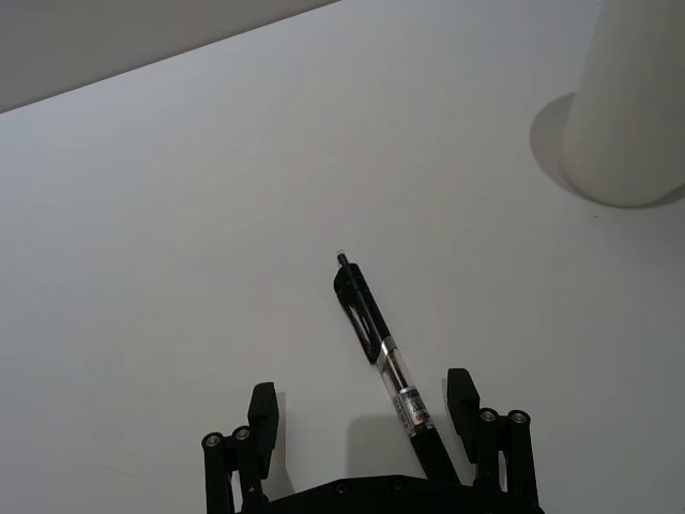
- viewer distance to the black pen: 19.0 cm.
- nearer to lens (pixel (152,162) / pixel (647,189)): Pixel (647,189).
- range offset pixel (163,95) behind pixel (666,256): 9.0 cm.
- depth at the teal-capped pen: No teal-capped pen in this image.
